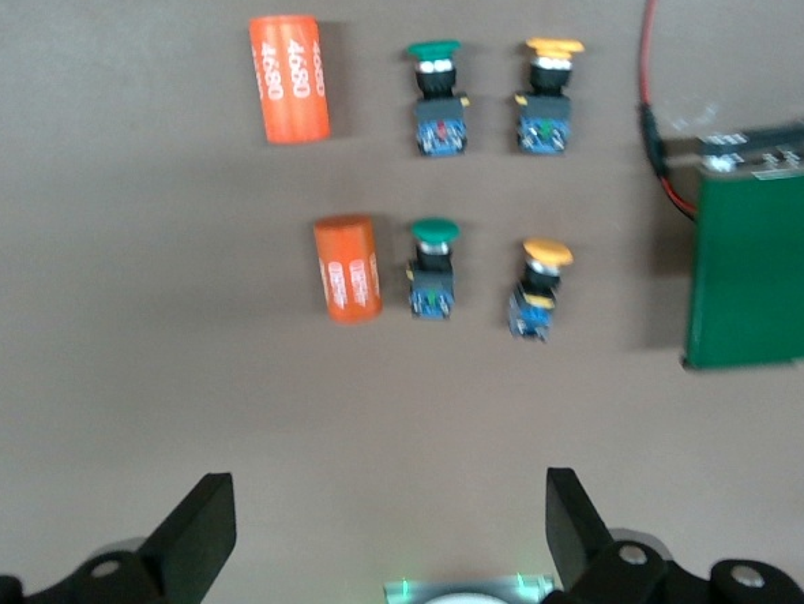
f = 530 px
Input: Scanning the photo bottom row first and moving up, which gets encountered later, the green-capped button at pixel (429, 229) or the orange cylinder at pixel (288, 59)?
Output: the orange cylinder
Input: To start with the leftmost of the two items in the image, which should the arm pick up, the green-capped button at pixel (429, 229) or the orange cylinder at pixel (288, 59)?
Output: the orange cylinder
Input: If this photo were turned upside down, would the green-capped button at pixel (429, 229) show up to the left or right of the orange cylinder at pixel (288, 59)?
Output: left
